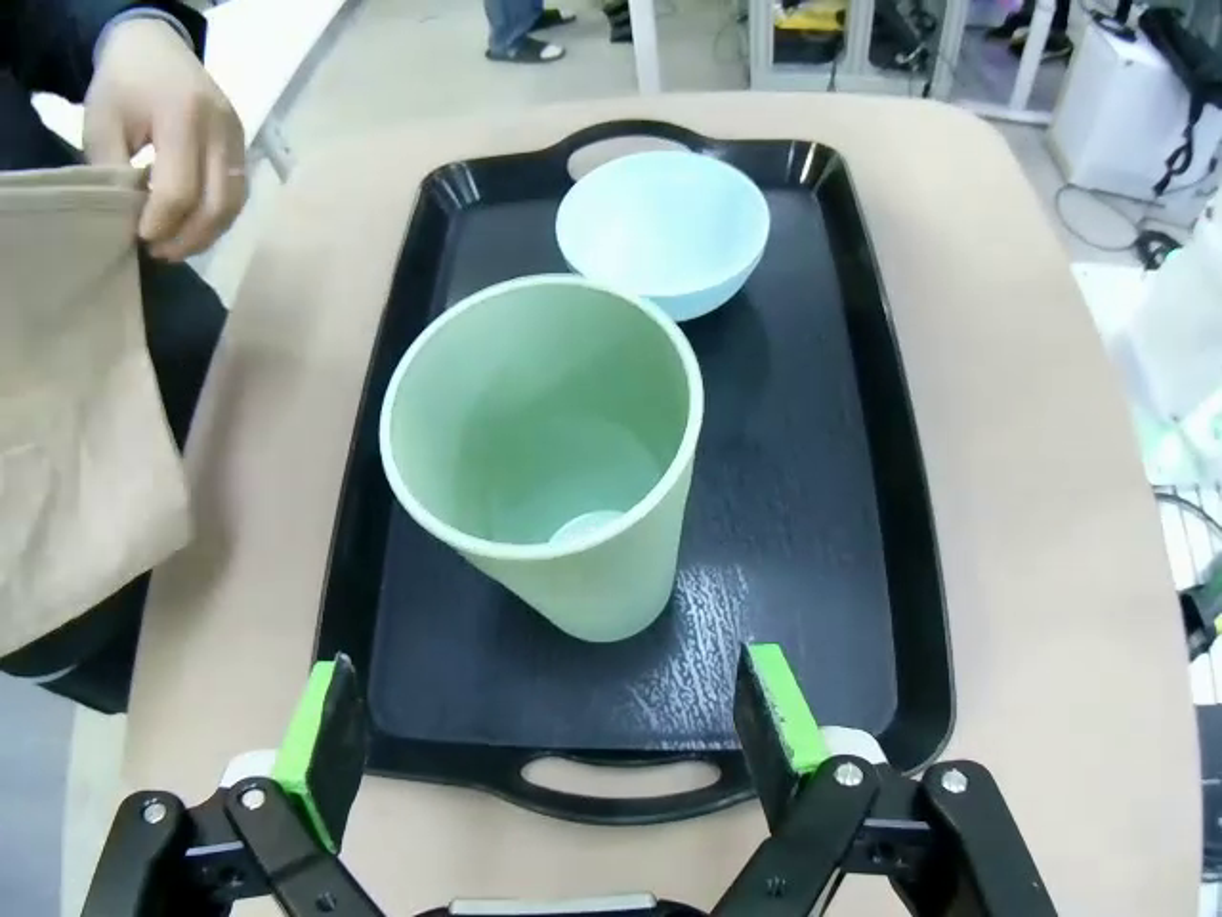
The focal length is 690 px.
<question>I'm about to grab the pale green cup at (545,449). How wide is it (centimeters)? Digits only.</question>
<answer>8.5</answer>
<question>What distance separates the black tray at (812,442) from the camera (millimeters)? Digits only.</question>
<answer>346</answer>
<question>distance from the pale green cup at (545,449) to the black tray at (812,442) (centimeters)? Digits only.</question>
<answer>15.0</answer>
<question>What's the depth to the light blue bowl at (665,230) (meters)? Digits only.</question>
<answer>0.377</answer>
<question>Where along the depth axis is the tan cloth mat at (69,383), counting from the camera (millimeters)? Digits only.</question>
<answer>253</answer>
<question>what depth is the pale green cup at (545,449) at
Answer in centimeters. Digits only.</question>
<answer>27.5</answer>
